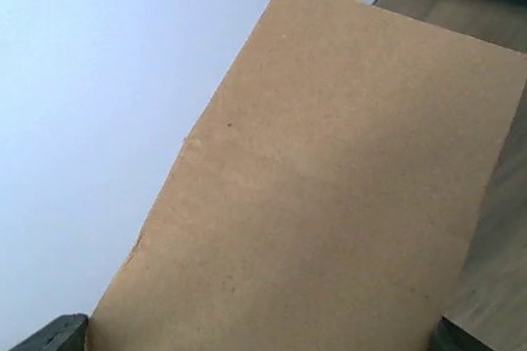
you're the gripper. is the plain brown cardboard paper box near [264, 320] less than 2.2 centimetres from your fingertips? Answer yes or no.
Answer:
yes
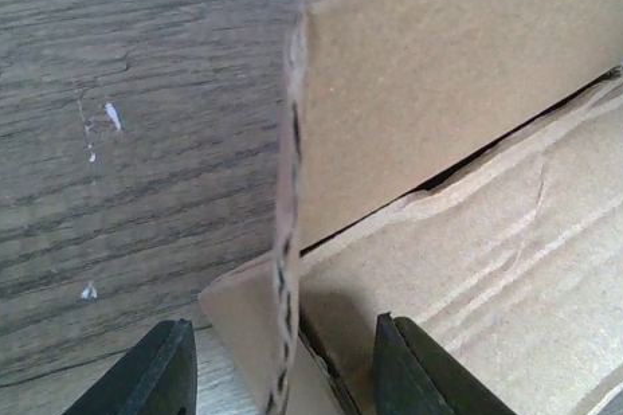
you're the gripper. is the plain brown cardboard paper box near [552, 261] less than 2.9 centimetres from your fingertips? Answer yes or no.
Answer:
no
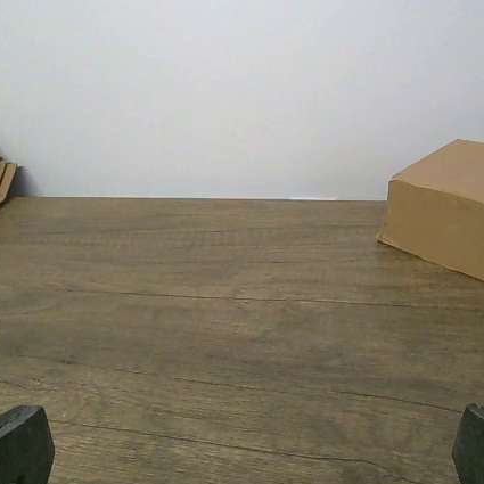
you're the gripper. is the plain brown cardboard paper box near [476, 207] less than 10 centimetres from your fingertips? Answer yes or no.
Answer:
no
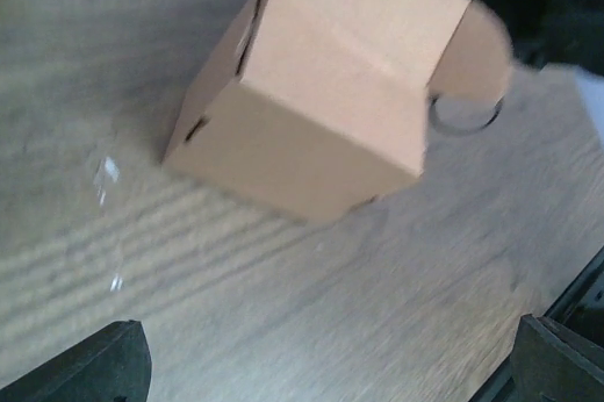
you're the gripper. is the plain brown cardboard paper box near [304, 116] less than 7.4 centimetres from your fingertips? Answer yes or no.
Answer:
no
